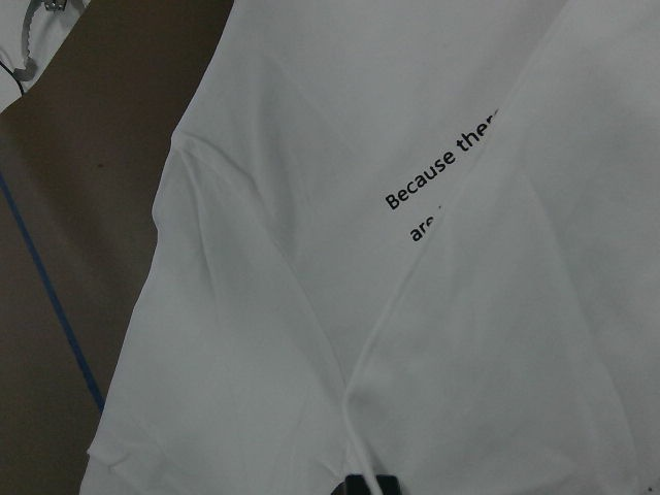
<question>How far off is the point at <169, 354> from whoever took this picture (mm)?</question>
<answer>362 mm</answer>
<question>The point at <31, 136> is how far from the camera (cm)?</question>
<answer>43.5 cm</answer>
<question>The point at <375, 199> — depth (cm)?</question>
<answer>27.9 cm</answer>
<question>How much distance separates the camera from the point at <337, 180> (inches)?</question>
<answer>11.5 in</answer>
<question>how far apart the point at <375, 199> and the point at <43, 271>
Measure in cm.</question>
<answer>32.9 cm</answer>
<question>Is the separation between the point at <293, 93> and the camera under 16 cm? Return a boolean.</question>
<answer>false</answer>
